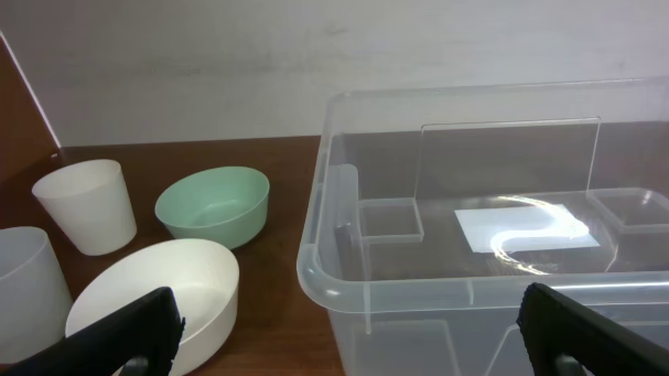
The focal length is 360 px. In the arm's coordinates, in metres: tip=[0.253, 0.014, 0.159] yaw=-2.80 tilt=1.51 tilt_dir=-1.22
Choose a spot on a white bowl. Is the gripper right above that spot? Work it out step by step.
White bowl: at (184, 265)
Going straight down, the gripper lands: below the picture
Gap right in the picture ≈ -0.157 m
Gap up in the picture ≈ 0.169 m
Picture right, in the arm's axes = (cos(yaw), sin(yaw)) = (cos(-2.80), sin(-2.80)) = (-0.942, -0.335)
Picture up, in the arm's axes = (-sin(yaw), cos(yaw)) = (0.335, -0.942)
Move = gap right × picture right + gap up × picture up = -0.157 × (-0.942, -0.335) + 0.169 × (0.335, -0.942) = (0.205, -0.107) m
Goal = tip + move = (0.253, 0.014) + (0.205, -0.107) = (0.458, -0.093) m
Length of the move = √(0.205² + (-0.107)²) = 0.231 m
Lined up (within 0.02 m)? 0.231 ≥ 0.02, so no
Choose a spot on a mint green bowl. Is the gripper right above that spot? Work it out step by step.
Mint green bowl: at (212, 206)
Going straight down, the gripper lands: below the picture
Gap right in the picture ≈ -0.181 m
Gap up in the picture ≈ 0.291 m
Picture right, in the arm's axes = (cos(yaw), sin(yaw)) = (cos(-2.80), sin(-2.80)) = (-0.942, -0.335)
Picture up, in the arm's axes = (-sin(yaw), cos(yaw)) = (0.335, -0.942)
Move = gap right × picture right + gap up × picture up = -0.181 × (-0.942, -0.335) + 0.291 × (0.335, -0.942) = (0.268, -0.213) m
Goal = tip + move = (0.253, 0.014) + (0.268, -0.213) = (0.521, -0.199) m
Length of the move = √(0.268² + (-0.213)²) = 0.342 m
Lined up (within 0.02 m)? 0.342 ≥ 0.02, so no
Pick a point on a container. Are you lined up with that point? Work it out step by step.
Container: at (468, 206)
Going straight down, the gripper lands: below the picture
Gap right in the picture ≈ 0.124 m
Gap up in the picture ≈ 0.278 m
Picture right, in the arm's axes = (cos(yaw), sin(yaw)) = (cos(-2.80), sin(-2.80)) = (-0.942, -0.335)
Picture up, in the arm's axes = (-sin(yaw), cos(yaw)) = (0.335, -0.942)
Move = gap right × picture right + gap up × picture up = 0.124 × (-0.942, -0.335) + 0.278 × (0.335, -0.942) = (-0.024, -0.303) m
Goal = tip + move = (0.253, 0.014) + (-0.024, -0.303) = (0.229, -0.289) m
Length of the move = √((-0.024)² + (-0.303)²) = 0.304 m
Lined up (within 0.02 m)? 0.304 ≥ 0.02, so no
